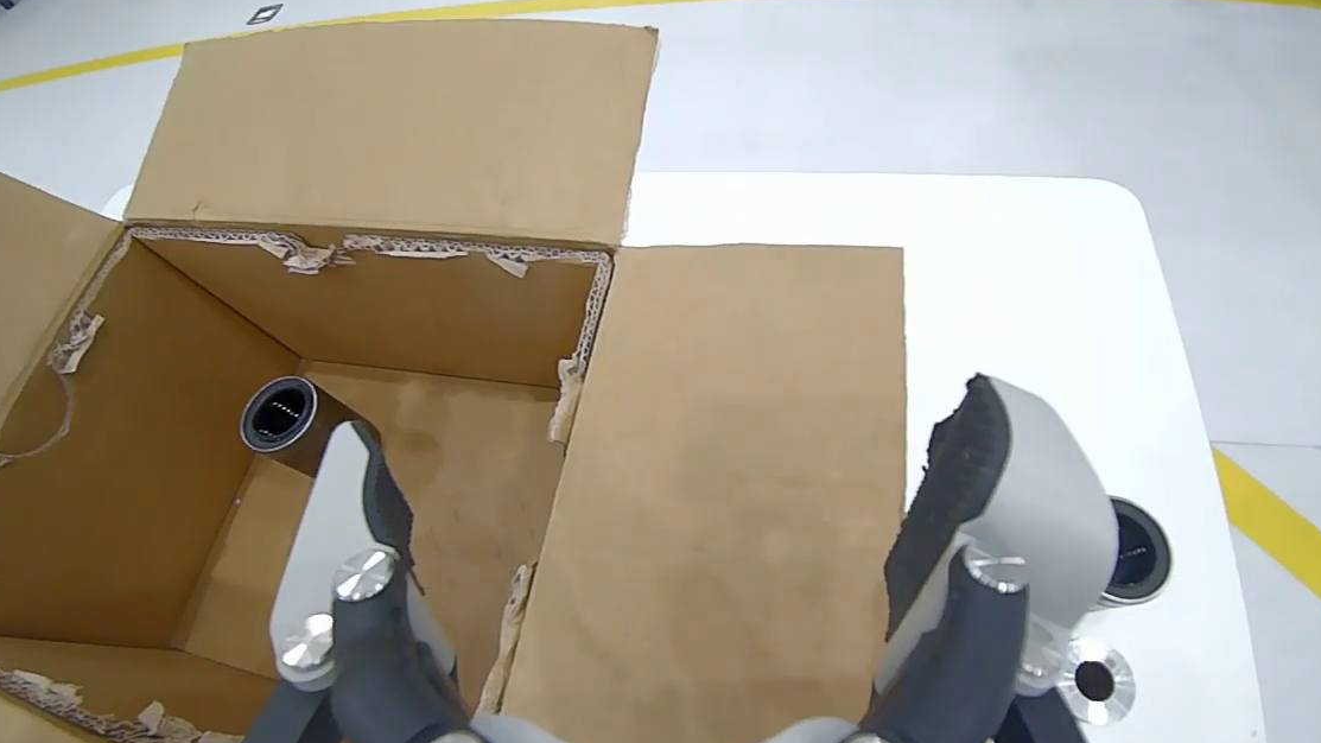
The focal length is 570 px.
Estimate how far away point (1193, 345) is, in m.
0.994
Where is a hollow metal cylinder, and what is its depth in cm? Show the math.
Location: (287, 423)
Opposite edges: (276, 460), (322, 391)
Size in pixels = √((322 - 276)² + (460 - 391)²) = 83 px
Physical size ≈ 4.7 cm
Distance from the camera = focal length · physical size / size in pixels = 570 · 4.7 / 83 = 32.3 cm
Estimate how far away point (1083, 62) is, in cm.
138.3
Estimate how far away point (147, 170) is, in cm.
30.5
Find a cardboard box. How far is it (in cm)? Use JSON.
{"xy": [393, 214], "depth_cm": 27.2}
